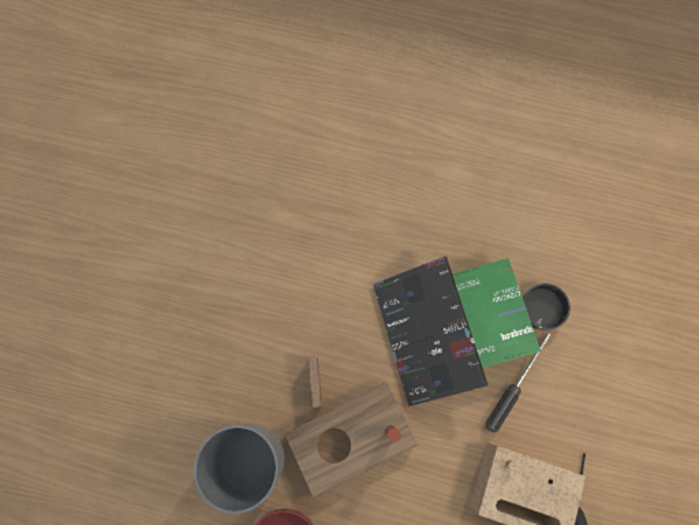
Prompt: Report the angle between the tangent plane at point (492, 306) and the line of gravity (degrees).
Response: roughly 90°

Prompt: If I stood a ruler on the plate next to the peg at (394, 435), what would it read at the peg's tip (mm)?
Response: roughly 61 mm

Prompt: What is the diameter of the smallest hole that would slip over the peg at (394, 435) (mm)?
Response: roughly 14 mm

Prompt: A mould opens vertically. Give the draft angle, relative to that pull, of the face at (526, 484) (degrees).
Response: roughly 90°

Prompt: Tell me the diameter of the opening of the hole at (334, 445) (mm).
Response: roughly 38 mm

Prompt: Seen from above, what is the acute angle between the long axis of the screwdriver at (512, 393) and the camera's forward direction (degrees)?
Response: roughly 34°

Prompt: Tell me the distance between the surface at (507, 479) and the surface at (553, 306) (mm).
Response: roughly 213 mm

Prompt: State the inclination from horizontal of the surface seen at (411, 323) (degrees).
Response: roughly 34°

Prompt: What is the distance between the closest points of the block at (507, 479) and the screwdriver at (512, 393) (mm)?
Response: roughly 12 mm

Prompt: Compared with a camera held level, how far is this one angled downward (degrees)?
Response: roughly 78°

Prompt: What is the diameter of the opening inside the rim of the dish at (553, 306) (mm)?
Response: roughly 51 mm

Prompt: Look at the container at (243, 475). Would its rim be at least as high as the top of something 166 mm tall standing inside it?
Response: no

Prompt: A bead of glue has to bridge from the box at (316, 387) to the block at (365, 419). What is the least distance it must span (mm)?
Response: roughly 8 mm

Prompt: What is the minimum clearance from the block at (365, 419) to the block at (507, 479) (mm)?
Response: roughly 80 mm

